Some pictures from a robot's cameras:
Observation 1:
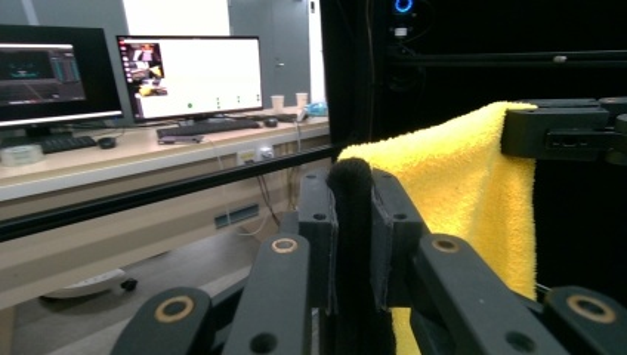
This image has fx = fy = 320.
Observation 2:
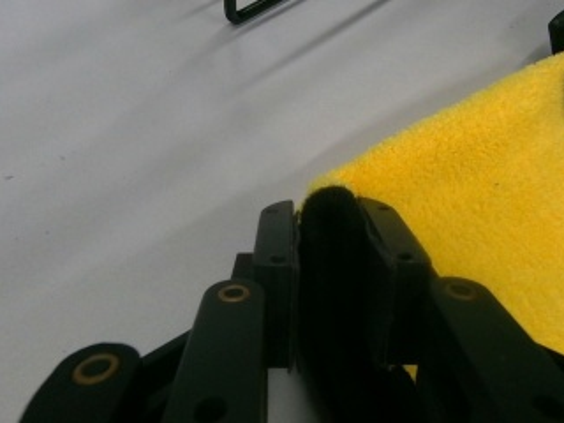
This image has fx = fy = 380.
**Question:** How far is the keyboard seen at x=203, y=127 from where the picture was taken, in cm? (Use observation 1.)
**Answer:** 144 cm.

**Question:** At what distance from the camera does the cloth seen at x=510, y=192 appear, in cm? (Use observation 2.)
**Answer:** 10 cm.

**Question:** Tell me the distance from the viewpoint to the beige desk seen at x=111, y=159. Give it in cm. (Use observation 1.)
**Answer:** 108 cm.

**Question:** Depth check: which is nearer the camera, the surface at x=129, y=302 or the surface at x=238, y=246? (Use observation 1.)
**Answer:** The surface at x=129, y=302.

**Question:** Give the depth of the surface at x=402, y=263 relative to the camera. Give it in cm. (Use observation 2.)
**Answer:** 7 cm.

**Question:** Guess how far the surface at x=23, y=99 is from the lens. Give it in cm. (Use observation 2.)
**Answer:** 12 cm.

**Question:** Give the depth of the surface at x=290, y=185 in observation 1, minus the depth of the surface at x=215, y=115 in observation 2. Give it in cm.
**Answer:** 143 cm.

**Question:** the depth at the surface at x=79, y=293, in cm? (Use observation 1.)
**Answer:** 144 cm.

